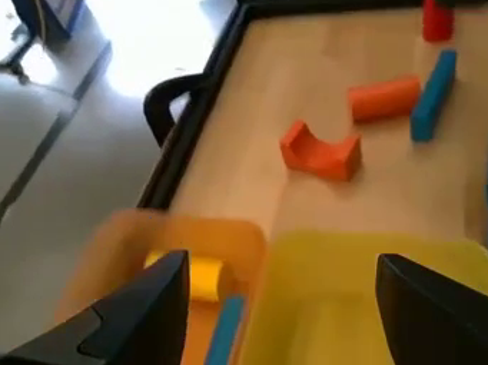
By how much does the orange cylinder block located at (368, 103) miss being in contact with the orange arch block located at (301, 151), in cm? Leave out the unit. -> 4
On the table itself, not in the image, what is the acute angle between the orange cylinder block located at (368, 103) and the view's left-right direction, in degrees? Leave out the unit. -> 1
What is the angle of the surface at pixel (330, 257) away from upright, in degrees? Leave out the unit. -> 8
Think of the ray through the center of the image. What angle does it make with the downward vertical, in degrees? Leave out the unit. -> 42
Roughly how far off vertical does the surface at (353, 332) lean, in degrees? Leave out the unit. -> 89
